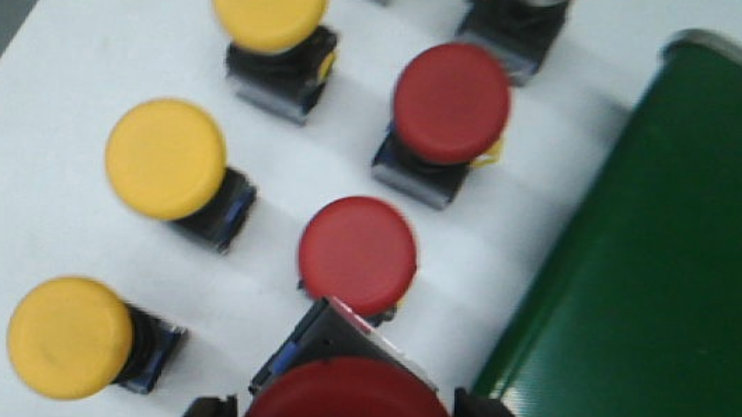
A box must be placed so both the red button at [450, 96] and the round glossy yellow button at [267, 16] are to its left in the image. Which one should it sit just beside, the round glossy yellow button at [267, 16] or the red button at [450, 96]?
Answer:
the red button
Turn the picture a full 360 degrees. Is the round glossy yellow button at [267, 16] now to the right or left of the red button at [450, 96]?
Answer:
left
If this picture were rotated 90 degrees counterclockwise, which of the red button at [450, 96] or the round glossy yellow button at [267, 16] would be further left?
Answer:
the round glossy yellow button
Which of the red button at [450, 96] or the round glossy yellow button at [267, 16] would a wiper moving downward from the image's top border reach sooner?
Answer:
the round glossy yellow button
